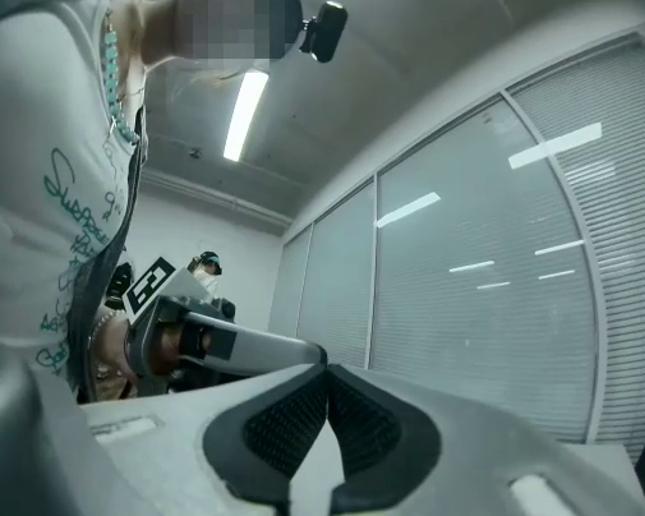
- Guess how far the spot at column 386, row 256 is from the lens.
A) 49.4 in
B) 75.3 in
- A) 49.4 in
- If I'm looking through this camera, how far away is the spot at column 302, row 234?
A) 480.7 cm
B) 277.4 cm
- B) 277.4 cm
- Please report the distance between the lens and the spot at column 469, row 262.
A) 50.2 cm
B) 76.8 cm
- B) 76.8 cm
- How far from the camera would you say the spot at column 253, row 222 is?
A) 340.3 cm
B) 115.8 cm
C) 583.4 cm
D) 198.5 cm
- A) 340.3 cm
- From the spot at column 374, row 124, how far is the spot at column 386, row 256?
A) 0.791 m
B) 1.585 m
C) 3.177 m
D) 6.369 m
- B) 1.585 m
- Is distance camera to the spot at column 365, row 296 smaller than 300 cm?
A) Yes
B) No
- A) Yes
